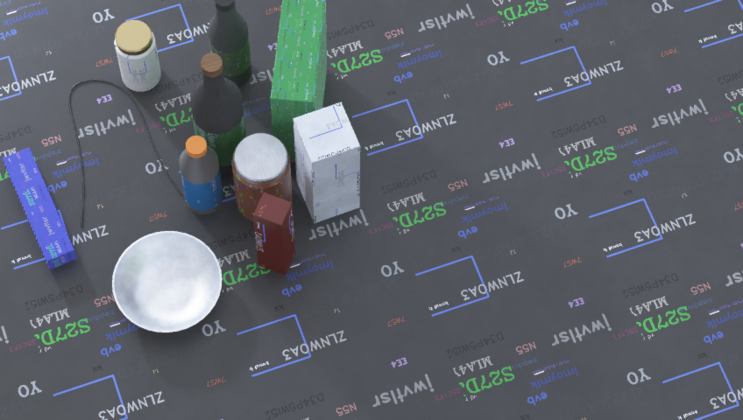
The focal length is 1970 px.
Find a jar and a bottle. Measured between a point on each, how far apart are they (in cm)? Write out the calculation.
Jar: pixel (260, 171), depth ~ 287.2 cm
Bottle: pixel (201, 176), depth ~ 289.1 cm
Gap in the image plane ~ 8.9 cm
Depth gap = 289.1 - 287.2 = 1.9 cm
Straight-line distance = sqrt(gap in the image plane**2 + depth gap**2) = sqrt(8.9**2 + 1.9**2) = 9.1 cm
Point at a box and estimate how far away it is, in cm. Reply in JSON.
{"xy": [298, 66], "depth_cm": 287.9}
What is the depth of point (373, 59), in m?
3.124
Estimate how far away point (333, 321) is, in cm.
294.2
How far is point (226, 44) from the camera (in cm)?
297.1
